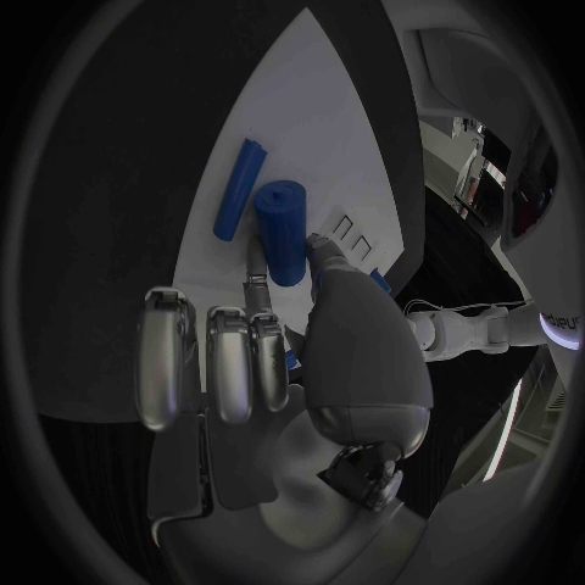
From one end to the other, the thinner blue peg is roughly 4.9 centimeters.
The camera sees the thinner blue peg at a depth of 8.2 centimeters.
